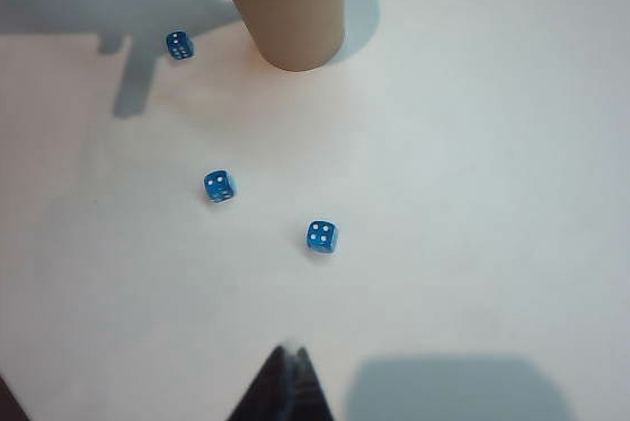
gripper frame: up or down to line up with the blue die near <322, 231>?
down

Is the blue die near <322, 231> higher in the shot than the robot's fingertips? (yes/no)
yes

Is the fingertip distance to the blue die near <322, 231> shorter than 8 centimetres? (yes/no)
no

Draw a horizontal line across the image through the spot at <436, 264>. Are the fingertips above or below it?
below

